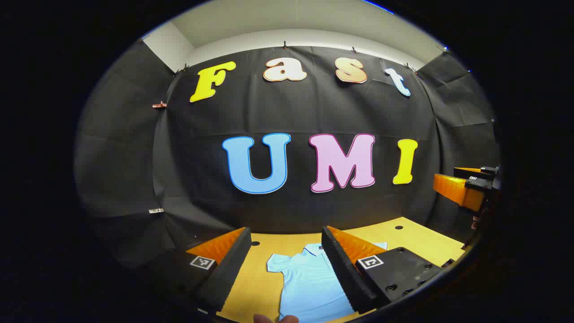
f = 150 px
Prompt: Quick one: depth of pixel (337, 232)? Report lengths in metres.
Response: It's roughly 0.126 m from the lens.

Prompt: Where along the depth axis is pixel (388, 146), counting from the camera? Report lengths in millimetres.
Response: Maybe 665 mm.

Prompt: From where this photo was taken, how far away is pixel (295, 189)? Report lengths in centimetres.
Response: Roughly 69.1 cm.

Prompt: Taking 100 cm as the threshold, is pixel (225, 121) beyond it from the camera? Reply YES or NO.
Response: NO.

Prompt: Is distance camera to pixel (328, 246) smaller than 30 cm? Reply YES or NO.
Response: YES.

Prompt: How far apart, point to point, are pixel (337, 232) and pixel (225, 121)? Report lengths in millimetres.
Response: They're about 742 mm apart.

